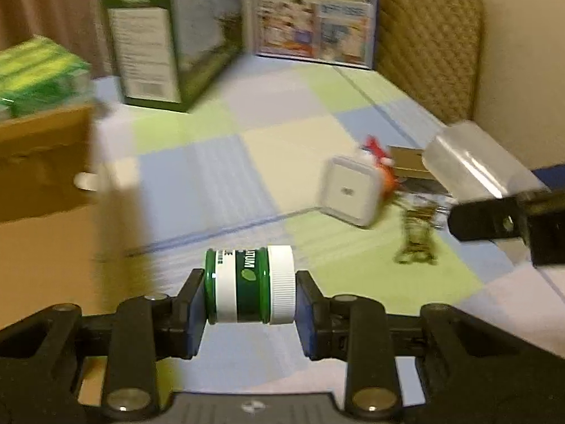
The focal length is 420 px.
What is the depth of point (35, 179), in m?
0.433
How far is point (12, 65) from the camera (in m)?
0.606
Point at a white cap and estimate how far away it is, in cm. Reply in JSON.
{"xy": [280, 254], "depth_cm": 14.4}
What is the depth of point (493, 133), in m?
1.034
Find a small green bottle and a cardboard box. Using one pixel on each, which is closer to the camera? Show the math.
Small green bottle: pixel (249, 285), depth ≈ 13.7 cm
Cardboard box: pixel (174, 15), depth ≈ 54.5 cm
Depths: 13.7 < 54.5
Answer: small green bottle
